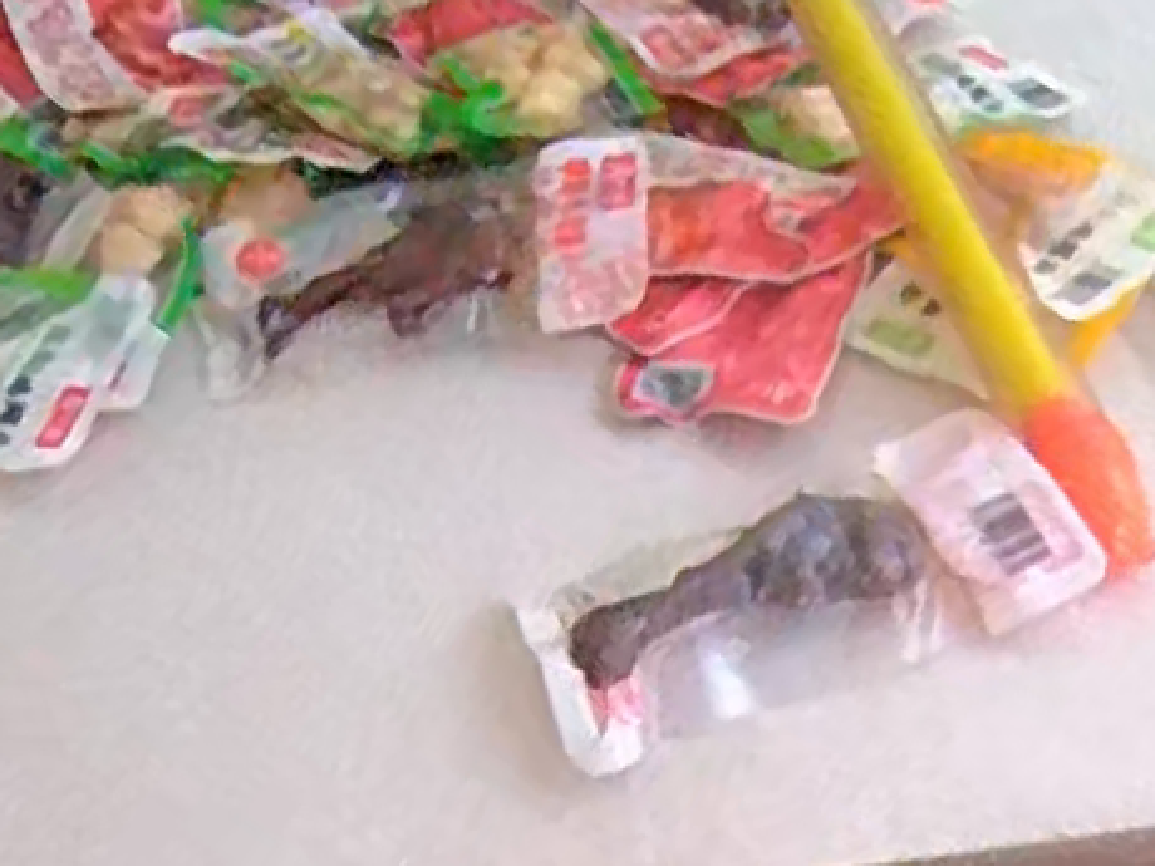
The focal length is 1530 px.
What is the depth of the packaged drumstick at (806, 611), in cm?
45.0
